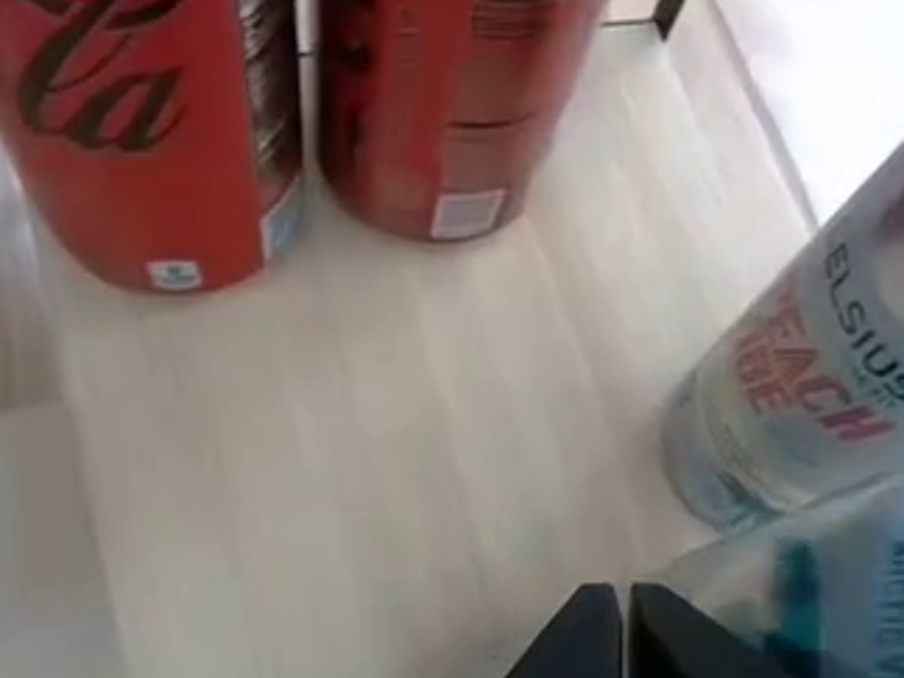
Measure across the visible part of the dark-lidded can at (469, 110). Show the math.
True size ≈ 5.8 cm
Endpoints: (319, 110), (562, 110)
Size in the image = 562 - 319 = 243 px
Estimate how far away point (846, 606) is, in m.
0.086
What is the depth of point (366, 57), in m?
0.189
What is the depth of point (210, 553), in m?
0.218
